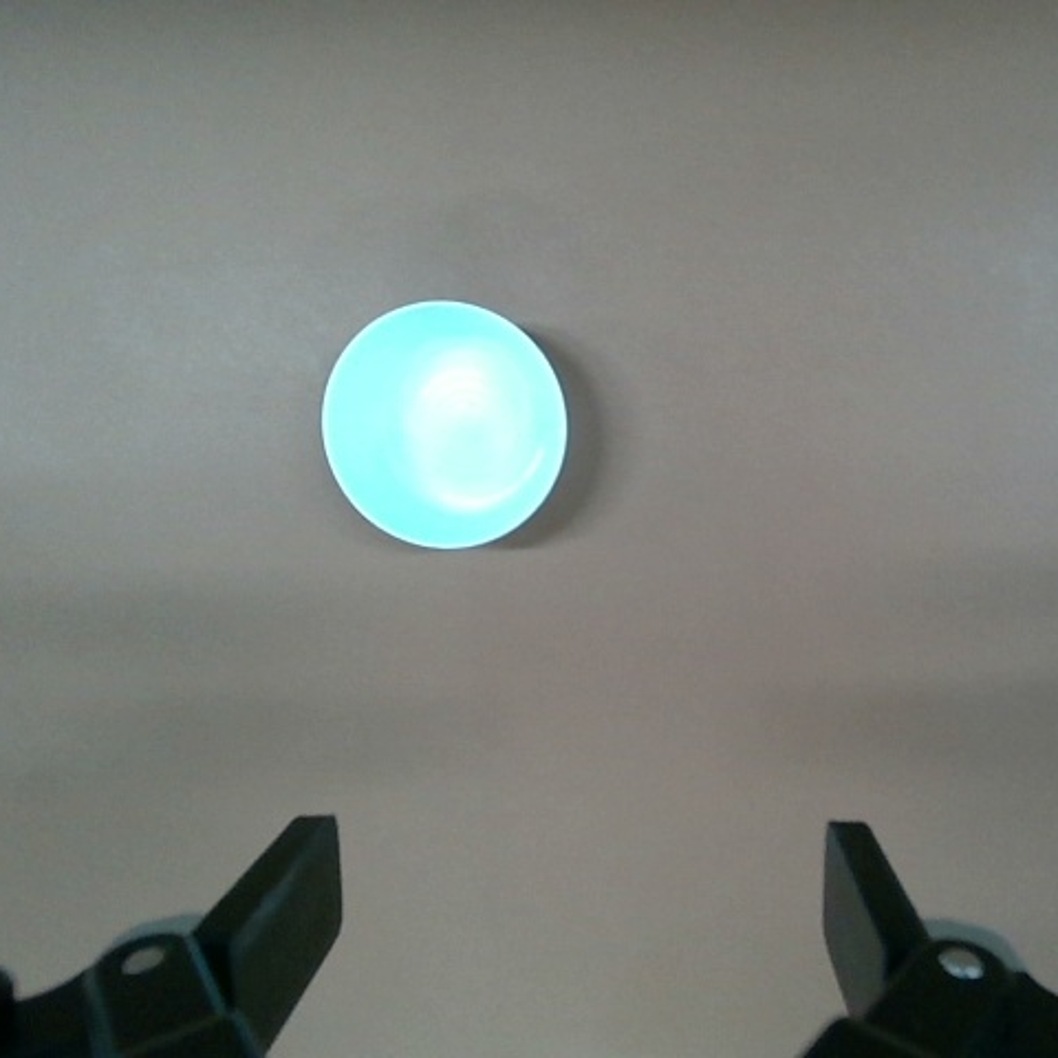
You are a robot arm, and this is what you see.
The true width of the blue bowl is 121 millimetres.
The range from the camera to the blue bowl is 450 millimetres.
